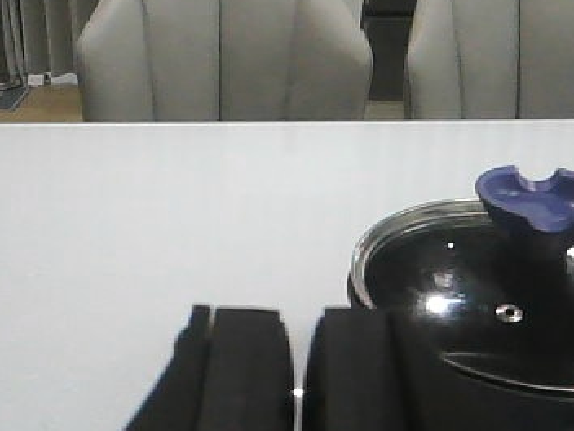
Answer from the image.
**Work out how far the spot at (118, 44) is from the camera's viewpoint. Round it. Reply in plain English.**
It's 127 centimeters away.

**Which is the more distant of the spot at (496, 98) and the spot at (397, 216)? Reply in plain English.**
The spot at (496, 98) sits farther back.

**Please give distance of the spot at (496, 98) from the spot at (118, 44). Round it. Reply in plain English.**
Approximately 66 centimeters.

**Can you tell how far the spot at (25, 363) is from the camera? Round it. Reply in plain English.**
Estimated at 48 centimeters.

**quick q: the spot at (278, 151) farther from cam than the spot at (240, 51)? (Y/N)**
N

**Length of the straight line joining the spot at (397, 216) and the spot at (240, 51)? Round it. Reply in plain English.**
They're about 99 centimeters apart.

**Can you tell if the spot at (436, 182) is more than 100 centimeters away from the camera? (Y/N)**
N

